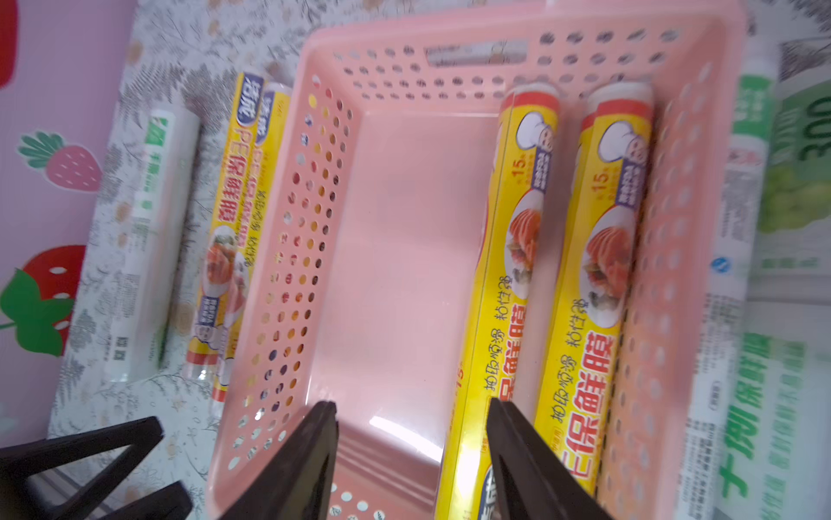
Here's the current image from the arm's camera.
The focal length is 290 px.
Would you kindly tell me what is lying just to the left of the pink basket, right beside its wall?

Yellow boxes with red lettering are lying right beside the basket's left wall.

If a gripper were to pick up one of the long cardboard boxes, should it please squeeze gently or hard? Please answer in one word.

Gently

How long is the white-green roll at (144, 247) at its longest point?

35.7 centimeters.

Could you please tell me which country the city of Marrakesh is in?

Marrakesh is in Morocco.

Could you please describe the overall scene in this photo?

A pink plastic basket with perforated sides sits on a patterned surface, holding two long yellow boxes with red and white ends. More long packages and green-and-white packs lie around it, and a pink surface with strawberry pictures is at the left. Black gripper parts reach in from the bottom of the view.

